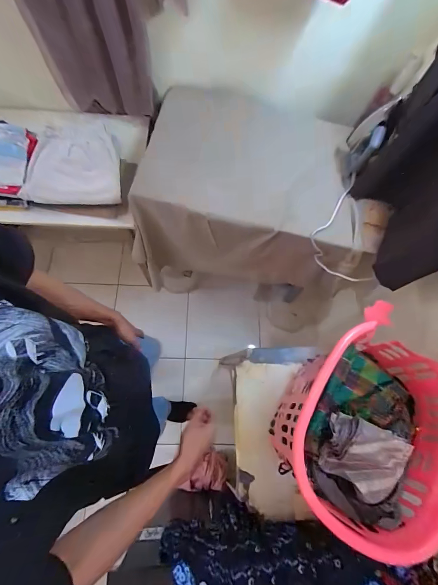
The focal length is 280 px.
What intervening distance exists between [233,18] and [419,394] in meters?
1.210

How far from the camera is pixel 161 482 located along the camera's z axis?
490 millimetres

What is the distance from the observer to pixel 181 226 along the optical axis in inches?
36.74

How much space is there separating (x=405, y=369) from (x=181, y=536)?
77.8 centimetres

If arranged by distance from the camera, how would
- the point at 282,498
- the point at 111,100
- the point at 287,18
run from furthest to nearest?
the point at 111,100, the point at 282,498, the point at 287,18

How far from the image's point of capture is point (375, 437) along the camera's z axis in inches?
24.01

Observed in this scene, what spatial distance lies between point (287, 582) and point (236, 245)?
899 millimetres

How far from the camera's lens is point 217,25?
888 millimetres

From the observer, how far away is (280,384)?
1.019 meters

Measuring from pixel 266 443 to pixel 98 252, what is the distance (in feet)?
4.163

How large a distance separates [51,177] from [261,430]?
108.5 cm

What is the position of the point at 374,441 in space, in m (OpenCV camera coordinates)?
(0.332, 0.318, 0.608)

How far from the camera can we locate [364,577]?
0.691 m

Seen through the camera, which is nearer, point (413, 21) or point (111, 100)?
point (413, 21)

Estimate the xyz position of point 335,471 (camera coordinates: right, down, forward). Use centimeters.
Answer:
(26.9, 41.1, 65.5)

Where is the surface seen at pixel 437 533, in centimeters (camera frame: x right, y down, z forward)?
(41.4, 45.7, 53.9)

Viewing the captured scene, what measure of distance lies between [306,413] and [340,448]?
0.099m

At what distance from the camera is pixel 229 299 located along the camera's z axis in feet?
5.106

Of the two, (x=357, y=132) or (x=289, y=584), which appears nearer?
(x=289, y=584)

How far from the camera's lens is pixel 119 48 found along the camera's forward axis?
3.000 feet

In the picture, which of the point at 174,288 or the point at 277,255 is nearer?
the point at 277,255

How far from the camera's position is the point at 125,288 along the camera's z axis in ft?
5.275

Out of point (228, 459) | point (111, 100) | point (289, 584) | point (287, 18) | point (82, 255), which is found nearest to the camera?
point (289, 584)
